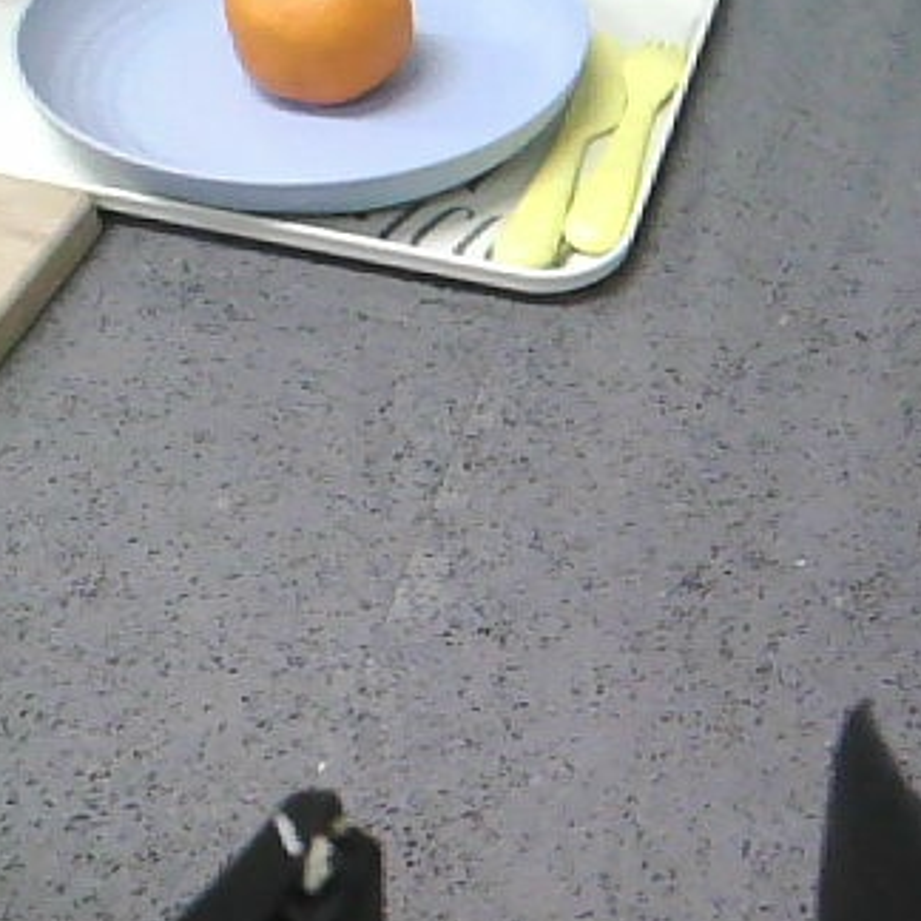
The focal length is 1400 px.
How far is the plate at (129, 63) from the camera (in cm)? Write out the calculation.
Physical span: about 22.0 cm
Opposite edges: (18, 54), (584, 54)
Apparent span = 584 - 18 = 566 px
Distance from the camera = focal length * physical span / apparent span = 1400 * 22.0 / 566 = 54.4 cm
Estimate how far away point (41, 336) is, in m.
0.477
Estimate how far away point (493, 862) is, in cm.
34.7
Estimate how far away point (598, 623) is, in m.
0.399
